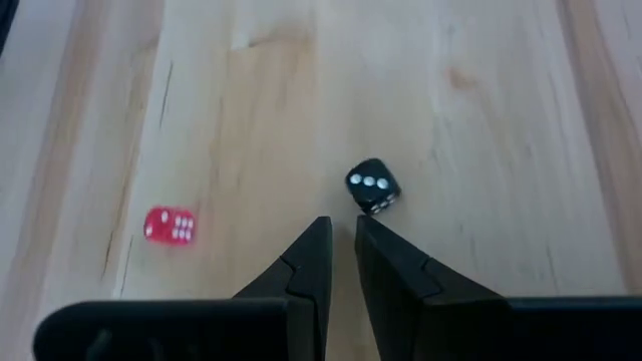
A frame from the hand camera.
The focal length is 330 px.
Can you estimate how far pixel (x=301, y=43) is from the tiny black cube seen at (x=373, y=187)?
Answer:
77 mm
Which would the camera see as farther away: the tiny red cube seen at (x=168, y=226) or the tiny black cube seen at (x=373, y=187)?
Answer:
the tiny red cube
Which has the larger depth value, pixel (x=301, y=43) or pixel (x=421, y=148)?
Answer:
pixel (x=301, y=43)
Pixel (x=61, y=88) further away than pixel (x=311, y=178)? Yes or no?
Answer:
yes
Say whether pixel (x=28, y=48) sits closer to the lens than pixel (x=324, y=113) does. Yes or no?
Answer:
no
